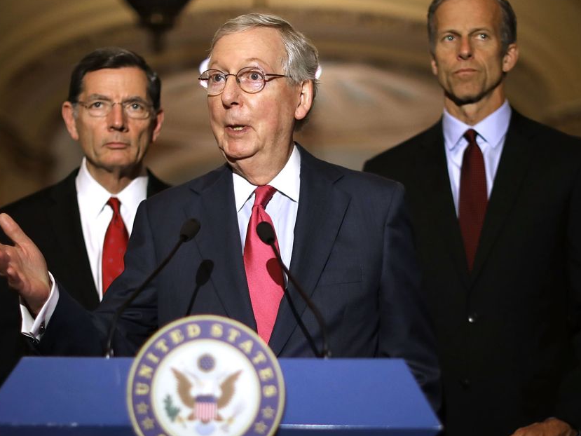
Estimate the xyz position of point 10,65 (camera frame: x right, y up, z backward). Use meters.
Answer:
(-3.34, 1.82, -12.40)

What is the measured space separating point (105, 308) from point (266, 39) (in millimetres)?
652

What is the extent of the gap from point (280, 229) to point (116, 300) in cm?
37

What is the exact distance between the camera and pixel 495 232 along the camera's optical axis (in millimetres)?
2688

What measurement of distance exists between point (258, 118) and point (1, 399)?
0.87 metres

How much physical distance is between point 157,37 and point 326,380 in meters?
2.88

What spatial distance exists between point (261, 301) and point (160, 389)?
0.61m

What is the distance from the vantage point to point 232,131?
7.24ft

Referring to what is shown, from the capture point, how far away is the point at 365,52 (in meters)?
13.8

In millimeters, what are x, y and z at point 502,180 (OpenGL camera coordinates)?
(547, 97, -2741)

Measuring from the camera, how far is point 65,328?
194cm

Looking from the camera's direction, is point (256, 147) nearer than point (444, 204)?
Yes

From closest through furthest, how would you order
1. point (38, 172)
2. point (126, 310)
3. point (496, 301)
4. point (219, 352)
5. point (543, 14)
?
point (219, 352) < point (126, 310) < point (496, 301) < point (543, 14) < point (38, 172)

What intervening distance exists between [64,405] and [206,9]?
431 inches

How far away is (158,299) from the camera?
2.16 metres

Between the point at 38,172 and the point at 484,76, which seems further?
the point at 38,172

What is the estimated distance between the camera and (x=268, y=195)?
7.28 feet

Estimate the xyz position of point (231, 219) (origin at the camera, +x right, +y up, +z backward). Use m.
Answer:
(-0.12, 0.00, -2.17)

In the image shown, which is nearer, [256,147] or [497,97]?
[256,147]

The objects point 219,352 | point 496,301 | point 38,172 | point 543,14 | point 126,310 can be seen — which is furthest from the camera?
point 38,172

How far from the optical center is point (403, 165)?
9.43ft

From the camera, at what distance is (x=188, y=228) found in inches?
75.6

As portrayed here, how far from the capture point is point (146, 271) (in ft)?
7.08
